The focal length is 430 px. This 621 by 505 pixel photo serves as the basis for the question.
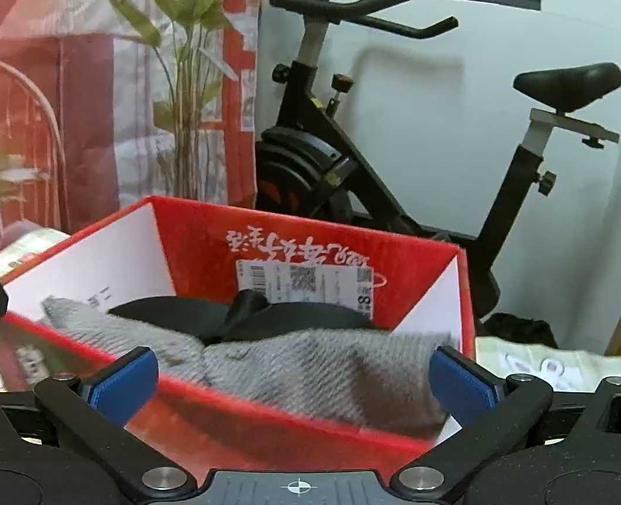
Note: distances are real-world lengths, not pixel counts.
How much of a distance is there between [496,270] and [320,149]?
628 mm

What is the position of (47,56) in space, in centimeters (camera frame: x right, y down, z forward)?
(-40.5, -30.3, 53.6)

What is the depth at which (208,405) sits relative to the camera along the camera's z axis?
0.179m

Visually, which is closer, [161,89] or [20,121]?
[20,121]

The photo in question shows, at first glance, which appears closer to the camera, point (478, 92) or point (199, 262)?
point (199, 262)

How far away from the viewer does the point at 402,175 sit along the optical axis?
1261mm

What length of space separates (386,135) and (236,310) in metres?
1.023

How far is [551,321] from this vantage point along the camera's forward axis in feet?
3.844

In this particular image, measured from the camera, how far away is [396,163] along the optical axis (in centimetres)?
125.9

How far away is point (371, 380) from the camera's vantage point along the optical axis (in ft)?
0.652

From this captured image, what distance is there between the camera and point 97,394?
0.295 feet

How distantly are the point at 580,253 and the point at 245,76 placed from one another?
1.009 meters

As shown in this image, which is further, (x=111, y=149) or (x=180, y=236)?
(x=111, y=149)

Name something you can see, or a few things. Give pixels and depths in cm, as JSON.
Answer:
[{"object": "grey knit cloth", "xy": [315, 377], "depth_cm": 22.0}]

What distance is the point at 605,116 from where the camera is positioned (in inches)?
35.86

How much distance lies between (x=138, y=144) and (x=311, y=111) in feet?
1.505

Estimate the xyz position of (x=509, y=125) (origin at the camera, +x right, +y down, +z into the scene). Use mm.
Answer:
(543, -342, 1061)

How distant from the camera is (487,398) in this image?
0.308 ft
